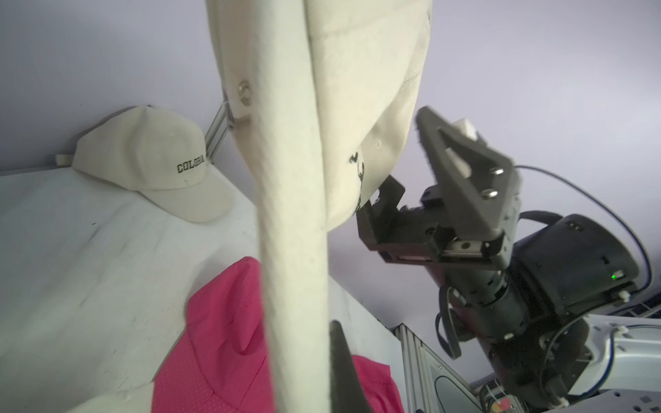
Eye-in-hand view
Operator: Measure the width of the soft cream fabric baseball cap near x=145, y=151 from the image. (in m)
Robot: About 0.15 metres across.
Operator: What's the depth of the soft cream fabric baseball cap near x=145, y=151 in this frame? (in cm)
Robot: It's about 39 centimetres away.
